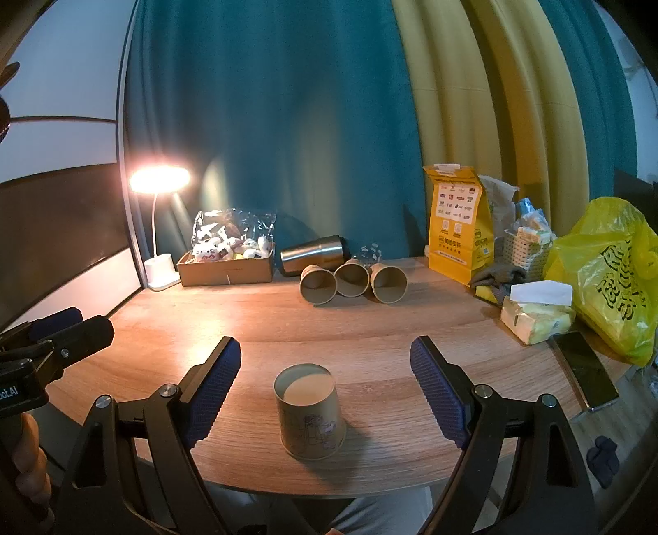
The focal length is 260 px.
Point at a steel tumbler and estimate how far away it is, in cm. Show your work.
Pixel: (315, 253)
Edge pixels: (281, 263), (348, 250)
Size in pixels = √((348 - 281)² + (263 - 250)²) = 68 px
True size ≈ 16.8 cm
Depth = focal length × true size / size in pixels = 260 × 16.8 / 68 = 64.2 cm
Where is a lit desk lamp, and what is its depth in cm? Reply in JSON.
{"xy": [159, 181], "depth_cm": 51.4}
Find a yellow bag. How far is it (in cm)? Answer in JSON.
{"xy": [459, 224], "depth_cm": 49.6}
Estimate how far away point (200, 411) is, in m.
0.071
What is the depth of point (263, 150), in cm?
60.8
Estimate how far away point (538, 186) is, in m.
0.499
